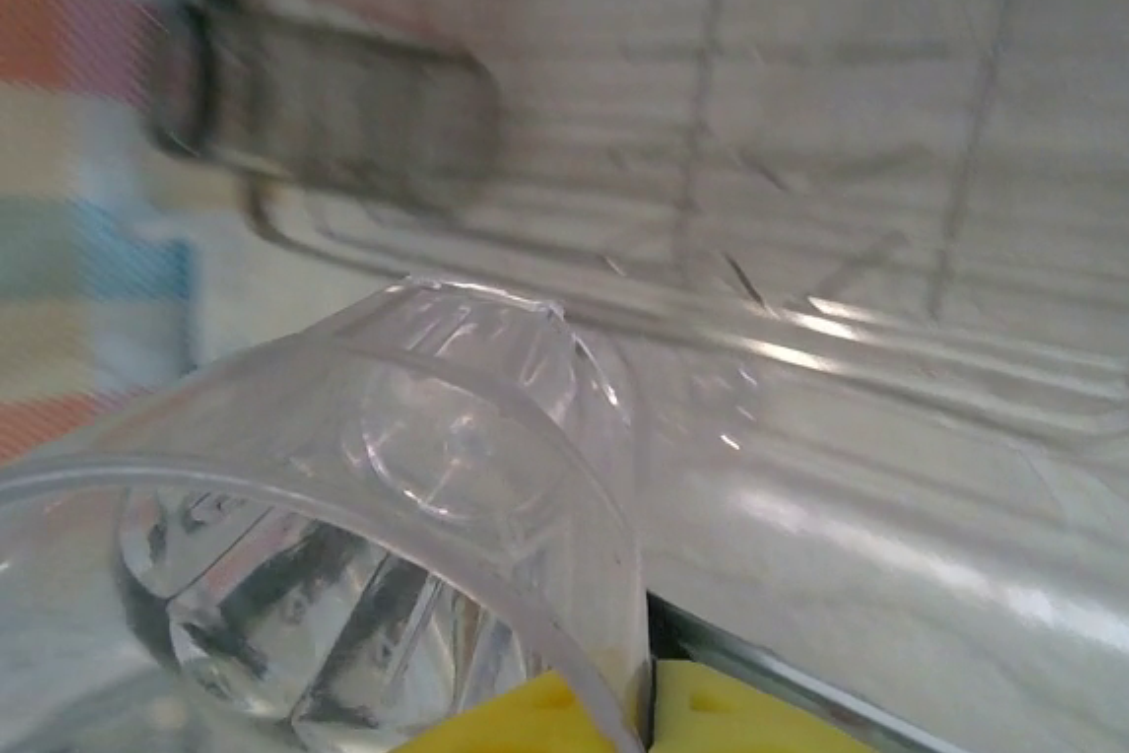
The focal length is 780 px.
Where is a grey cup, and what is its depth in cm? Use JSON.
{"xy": [335, 115], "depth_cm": 33.3}
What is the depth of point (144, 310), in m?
0.72
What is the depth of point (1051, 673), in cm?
27.5
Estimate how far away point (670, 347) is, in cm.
36.6
